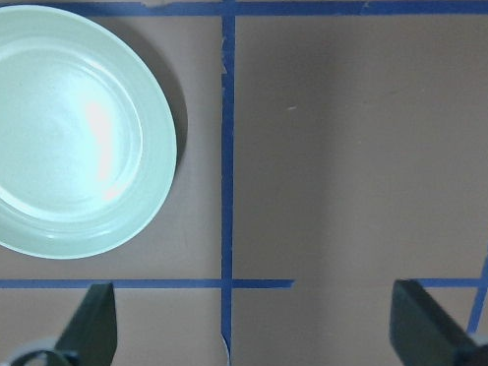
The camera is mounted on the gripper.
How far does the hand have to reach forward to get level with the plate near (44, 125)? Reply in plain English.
The gripper's remaining advance to be level with the plate is 21.2 centimeters.
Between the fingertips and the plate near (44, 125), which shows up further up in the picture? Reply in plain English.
In the picture, the plate near (44, 125) appears further up.
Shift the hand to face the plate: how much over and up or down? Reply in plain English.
You point straight at the plate after moving 15.4 centimeters to the left and 3.9 centimeters up.
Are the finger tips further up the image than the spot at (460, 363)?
Yes.
